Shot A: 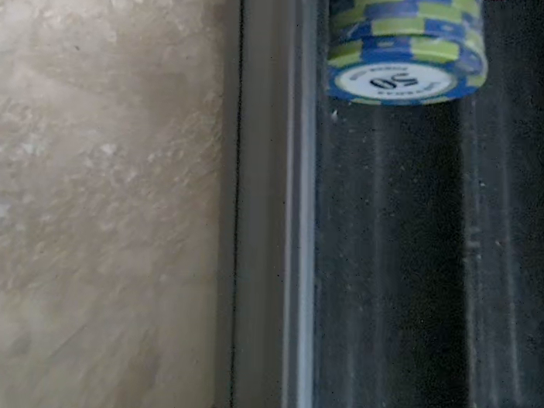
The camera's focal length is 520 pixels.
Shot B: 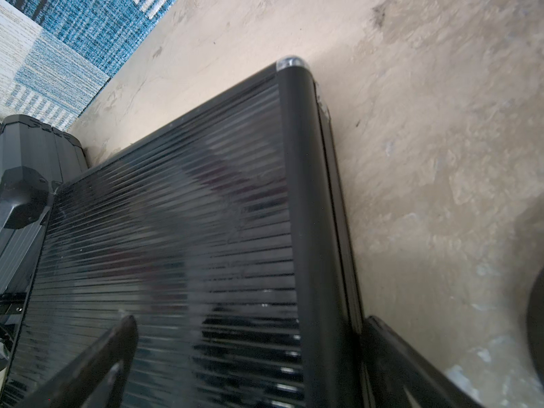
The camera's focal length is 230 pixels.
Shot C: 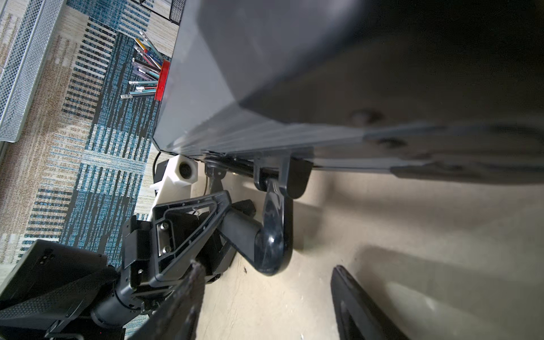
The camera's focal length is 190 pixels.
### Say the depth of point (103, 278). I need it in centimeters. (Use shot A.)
Looking through the camera, point (103, 278) is about 11.1 centimetres away.

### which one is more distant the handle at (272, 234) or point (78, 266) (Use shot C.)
Given the handle at (272, 234) and point (78, 266), the farther one from the lens is point (78, 266).

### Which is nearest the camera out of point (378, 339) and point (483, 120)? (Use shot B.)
Of point (378, 339) and point (483, 120), nearest the camera position is point (378, 339).

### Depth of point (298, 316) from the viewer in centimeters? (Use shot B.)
The camera sees point (298, 316) at a depth of 10.0 centimetres.

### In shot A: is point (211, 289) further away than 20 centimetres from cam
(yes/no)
no

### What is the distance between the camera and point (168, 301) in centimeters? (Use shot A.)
From where the picture was taken, point (168, 301) is about 11.5 centimetres away.

